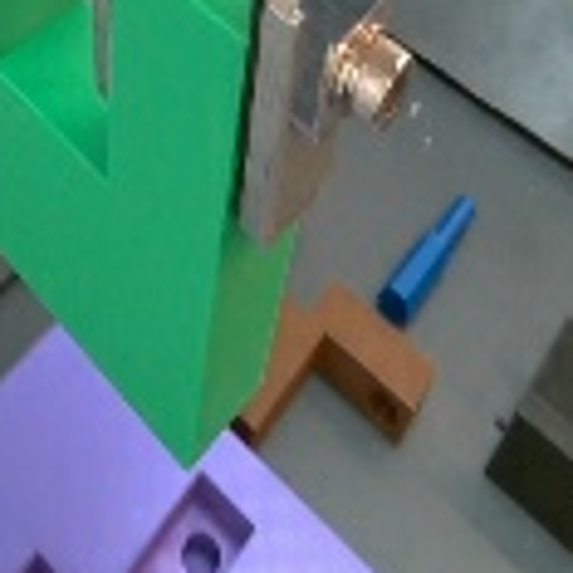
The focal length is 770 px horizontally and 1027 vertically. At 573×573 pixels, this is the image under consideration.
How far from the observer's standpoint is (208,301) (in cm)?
15.8

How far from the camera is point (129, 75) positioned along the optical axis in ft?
0.468

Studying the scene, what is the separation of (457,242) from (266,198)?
0.432m

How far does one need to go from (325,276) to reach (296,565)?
196 millimetres

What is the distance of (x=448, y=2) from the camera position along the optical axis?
65.3 centimetres

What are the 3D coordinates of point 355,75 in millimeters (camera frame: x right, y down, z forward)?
(10, -24, 118)

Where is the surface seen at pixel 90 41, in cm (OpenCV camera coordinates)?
(-4.9, -4.6, 18.7)

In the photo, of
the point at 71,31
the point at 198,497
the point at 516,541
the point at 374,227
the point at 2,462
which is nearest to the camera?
the point at 71,31

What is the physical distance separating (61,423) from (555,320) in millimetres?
340

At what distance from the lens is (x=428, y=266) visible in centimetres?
51.9

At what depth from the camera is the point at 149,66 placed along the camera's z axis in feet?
0.453

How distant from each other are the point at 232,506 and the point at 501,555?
0.544 feet

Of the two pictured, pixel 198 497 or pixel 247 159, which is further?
pixel 198 497

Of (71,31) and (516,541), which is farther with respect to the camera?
(516,541)

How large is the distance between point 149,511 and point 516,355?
0.273 meters

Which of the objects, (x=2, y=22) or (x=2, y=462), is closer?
(x=2, y=22)

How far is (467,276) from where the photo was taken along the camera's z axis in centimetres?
55.0

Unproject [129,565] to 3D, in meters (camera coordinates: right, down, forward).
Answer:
(-0.071, 0.095, 0.340)

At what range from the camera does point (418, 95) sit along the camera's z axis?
64.5 centimetres

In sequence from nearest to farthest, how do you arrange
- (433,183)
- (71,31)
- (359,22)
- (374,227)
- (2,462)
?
(359,22)
(71,31)
(2,462)
(374,227)
(433,183)

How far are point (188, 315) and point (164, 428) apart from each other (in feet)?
0.126

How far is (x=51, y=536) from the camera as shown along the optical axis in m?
0.337

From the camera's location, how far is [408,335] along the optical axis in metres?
0.513
